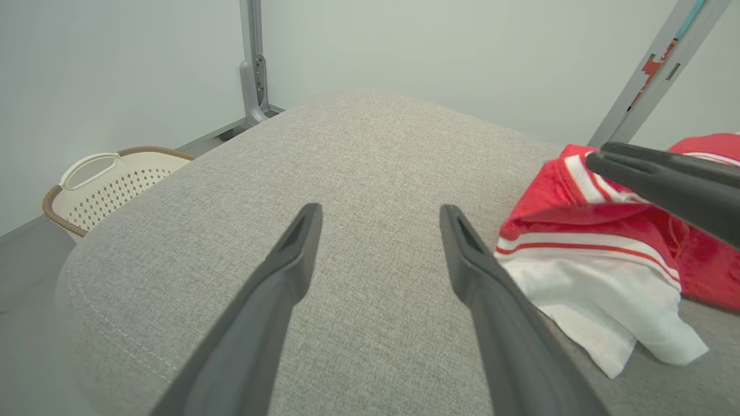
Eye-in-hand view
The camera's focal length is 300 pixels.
Using depth, how far is the point at (338, 288) from the point at (67, 358)?
A) 45.6cm
B) 68.9cm
C) 30.3cm
D) 20.0cm
Answer:
D)
Of the point at (71, 141) and the point at (67, 358), is the latter farther from the camera?
A) No
B) Yes
Answer:
A)
farther from camera: the point at (449, 28) than the point at (338, 288)?
A) No
B) Yes
Answer:
B)
